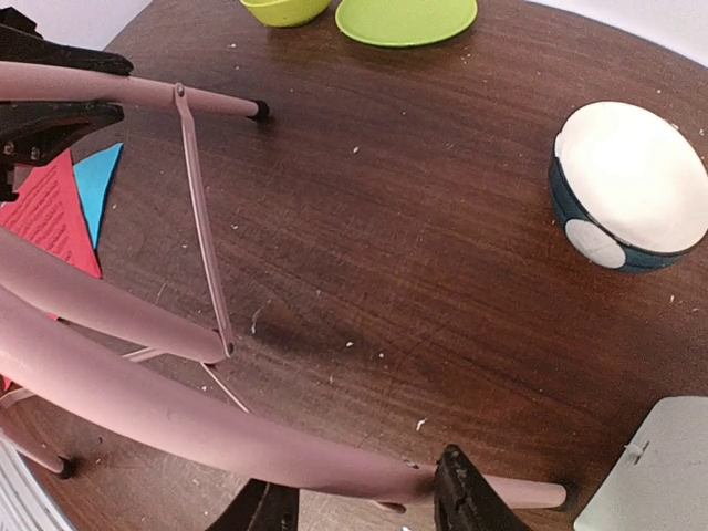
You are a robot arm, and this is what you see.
I'm wondering how far the small white-and-dark bowl at x=625, y=188 is from the spot at pixel x=615, y=205. Use a full sentence.
=> Taking depth into account, the spot at pixel x=615, y=205 and the small white-and-dark bowl at x=625, y=188 are 1.6cm apart.
Is the distance from the camera to the small white-and-dark bowl at x=625, y=188 greater than the distance to the spot at pixel x=103, y=24?
=> No
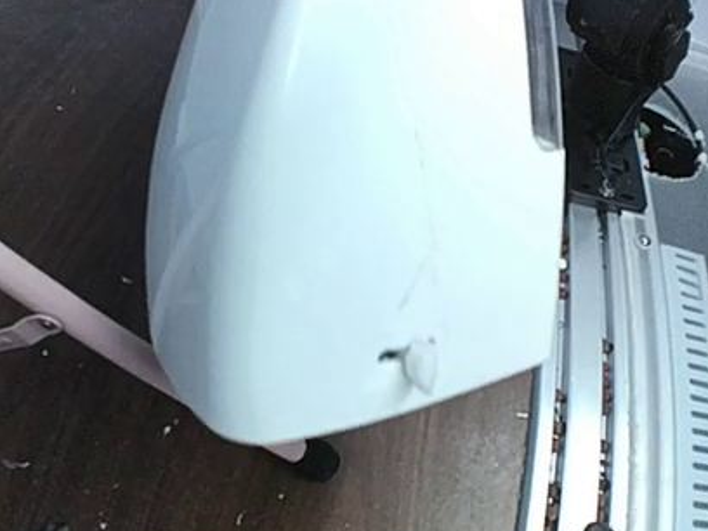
I'm wondering how far the metronome at x=356, y=124 is from the spot at pixel x=35, y=471. Use a full sentence.
=> Taking depth into account, the spot at pixel x=35, y=471 and the metronome at x=356, y=124 are 26.3cm apart.
Is the distance from the camera to the metronome at x=356, y=124 greater than the distance to the spot at pixel x=158, y=438?
=> No
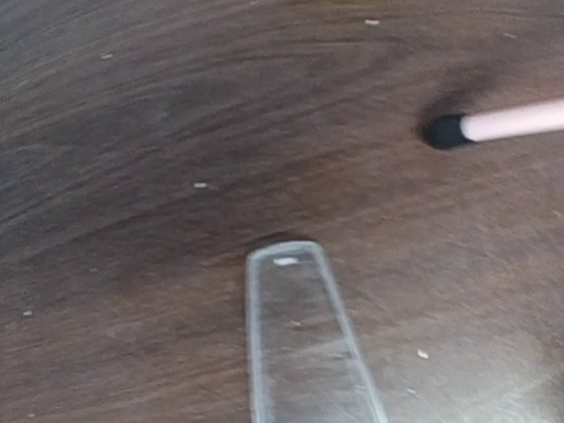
I'm wondering how far the spot at pixel x=554, y=253 is from the spot at pixel x=477, y=363. Use a full sentence.
=> Taking depth into account, the spot at pixel x=477, y=363 and the spot at pixel x=554, y=253 are 8.2cm apart.
